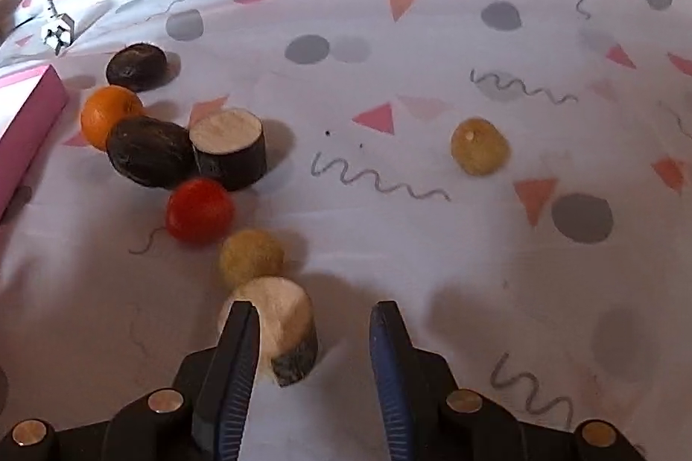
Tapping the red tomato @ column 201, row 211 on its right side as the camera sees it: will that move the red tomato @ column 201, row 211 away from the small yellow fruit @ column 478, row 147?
yes
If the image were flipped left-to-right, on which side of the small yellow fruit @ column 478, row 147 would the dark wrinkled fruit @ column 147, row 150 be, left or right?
right
